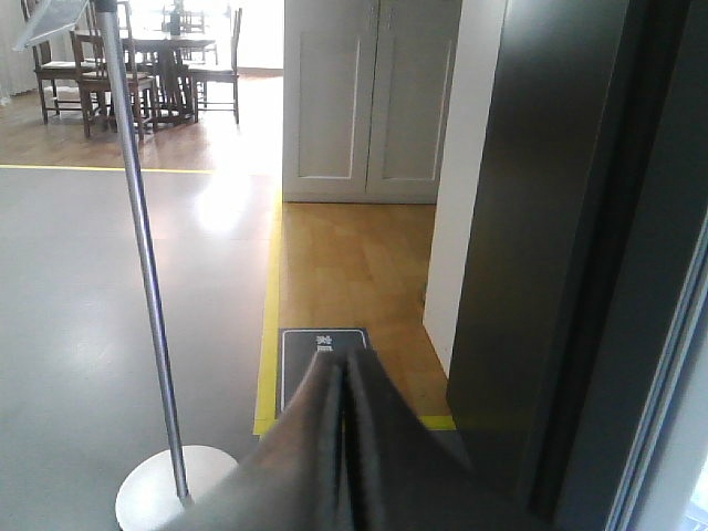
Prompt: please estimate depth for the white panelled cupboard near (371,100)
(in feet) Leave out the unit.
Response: 9.9

